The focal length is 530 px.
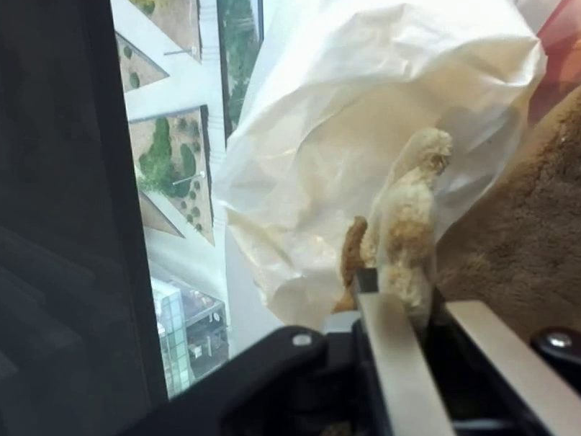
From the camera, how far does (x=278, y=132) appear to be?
0.23 m

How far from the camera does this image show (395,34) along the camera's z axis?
20.0 cm

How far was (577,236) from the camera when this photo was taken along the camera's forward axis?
0.534 ft

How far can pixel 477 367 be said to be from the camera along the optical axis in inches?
4.41

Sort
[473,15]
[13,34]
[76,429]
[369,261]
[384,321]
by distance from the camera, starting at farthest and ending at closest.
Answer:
1. [76,429]
2. [13,34]
3. [473,15]
4. [369,261]
5. [384,321]

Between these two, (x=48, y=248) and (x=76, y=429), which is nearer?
(x=48, y=248)

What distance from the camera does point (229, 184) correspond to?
9.43 inches

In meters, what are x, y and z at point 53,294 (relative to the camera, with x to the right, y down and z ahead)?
(-0.478, 0.155, 1.072)

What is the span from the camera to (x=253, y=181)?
237 millimetres

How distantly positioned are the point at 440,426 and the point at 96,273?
1.12m

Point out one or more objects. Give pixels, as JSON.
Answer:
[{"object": "brown plush toy", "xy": [556, 207]}]

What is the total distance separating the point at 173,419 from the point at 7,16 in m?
0.94

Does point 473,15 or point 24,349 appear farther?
point 24,349

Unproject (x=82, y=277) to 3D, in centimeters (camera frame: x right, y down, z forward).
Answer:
(-43.1, 12.3, 109.9)

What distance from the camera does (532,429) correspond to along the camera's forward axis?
0.09 m

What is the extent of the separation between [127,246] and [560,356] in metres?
1.10

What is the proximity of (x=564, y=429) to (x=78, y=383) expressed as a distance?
1.26m

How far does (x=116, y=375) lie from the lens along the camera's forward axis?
1243 millimetres
